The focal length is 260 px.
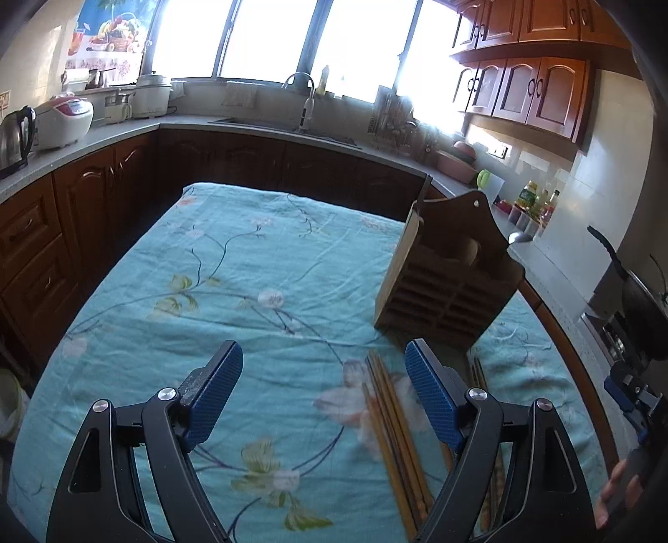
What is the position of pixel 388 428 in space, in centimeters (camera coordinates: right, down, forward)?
(6.0, 13.8, 19.6)

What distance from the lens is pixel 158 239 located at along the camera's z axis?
1.064 ft

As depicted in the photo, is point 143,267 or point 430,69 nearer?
point 143,267

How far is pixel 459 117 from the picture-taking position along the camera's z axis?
1544mm

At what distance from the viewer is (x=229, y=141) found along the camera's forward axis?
1.067 metres

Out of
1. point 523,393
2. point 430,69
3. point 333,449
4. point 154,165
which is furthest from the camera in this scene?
point 430,69

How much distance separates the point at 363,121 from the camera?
1.444 metres

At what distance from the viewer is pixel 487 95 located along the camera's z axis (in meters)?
0.970

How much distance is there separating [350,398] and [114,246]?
4.028 feet

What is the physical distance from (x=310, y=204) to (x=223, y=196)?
18.3cm

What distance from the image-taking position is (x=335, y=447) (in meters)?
0.175

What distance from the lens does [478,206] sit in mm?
257

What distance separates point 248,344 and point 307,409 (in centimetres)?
8.4

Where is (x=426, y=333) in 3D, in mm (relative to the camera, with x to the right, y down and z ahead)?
(128, 72, 292)

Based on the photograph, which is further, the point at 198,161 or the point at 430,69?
the point at 430,69

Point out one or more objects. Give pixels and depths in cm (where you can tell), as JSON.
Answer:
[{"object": "dark wooden utensil holder", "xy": [449, 275], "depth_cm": 24.4}, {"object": "teal flowered tablecloth", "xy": [250, 301], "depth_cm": 28.2}, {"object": "spoon", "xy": [520, 237]}, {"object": "pan", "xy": [638, 292]}]

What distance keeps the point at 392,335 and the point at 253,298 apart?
16.9cm

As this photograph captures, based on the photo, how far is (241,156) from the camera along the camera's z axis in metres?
1.116
